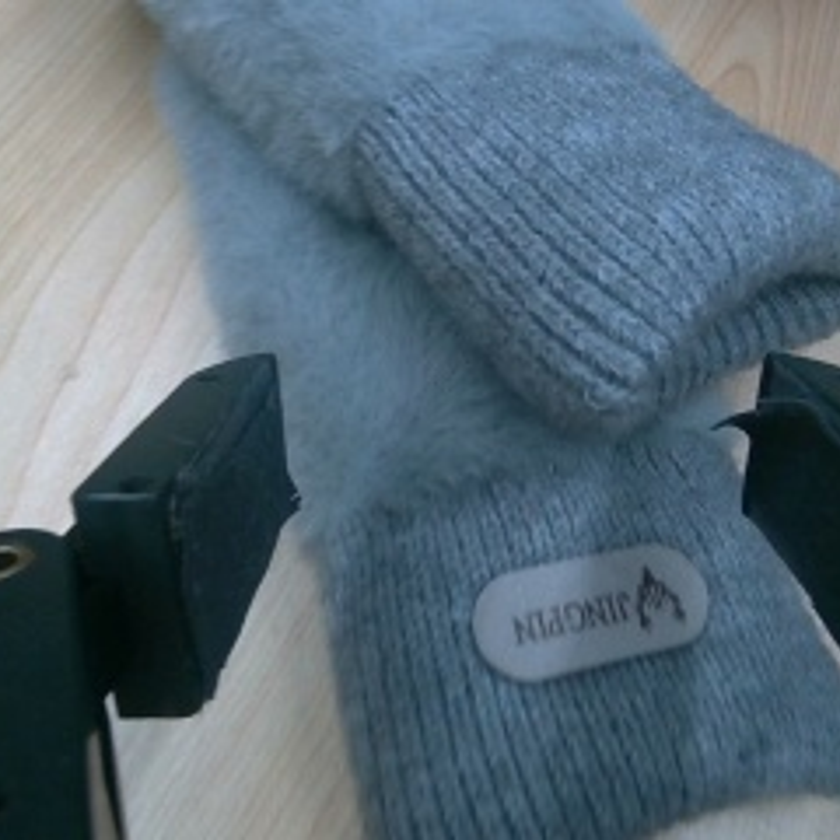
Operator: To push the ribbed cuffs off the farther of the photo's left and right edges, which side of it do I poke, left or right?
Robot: right
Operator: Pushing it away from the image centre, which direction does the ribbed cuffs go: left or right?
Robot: right
